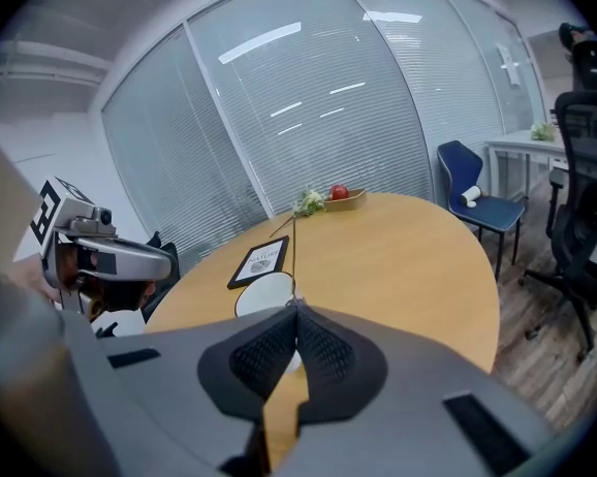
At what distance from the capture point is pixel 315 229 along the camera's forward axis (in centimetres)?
52.0

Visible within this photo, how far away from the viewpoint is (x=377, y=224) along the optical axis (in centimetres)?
38.7

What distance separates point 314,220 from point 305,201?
0.421ft

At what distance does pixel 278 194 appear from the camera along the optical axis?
904 millimetres

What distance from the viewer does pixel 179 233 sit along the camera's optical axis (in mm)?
1038

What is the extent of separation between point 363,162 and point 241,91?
819 mm

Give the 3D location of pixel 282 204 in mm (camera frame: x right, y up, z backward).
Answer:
(-97, 205, -931)

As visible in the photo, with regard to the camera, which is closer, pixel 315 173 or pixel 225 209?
pixel 315 173

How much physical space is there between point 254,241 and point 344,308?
520mm

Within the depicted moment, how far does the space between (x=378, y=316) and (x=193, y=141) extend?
119.2 cm

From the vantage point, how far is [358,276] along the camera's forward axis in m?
0.263

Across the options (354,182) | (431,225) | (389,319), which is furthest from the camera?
(354,182)

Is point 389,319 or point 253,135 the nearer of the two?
point 389,319

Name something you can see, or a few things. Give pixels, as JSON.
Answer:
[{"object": "cup", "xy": [263, 293]}]

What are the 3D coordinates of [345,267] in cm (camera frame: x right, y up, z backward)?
(9.2, -5.8, -29.7)

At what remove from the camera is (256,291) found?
0.610ft

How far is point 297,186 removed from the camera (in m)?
0.880

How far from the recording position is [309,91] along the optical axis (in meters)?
0.643
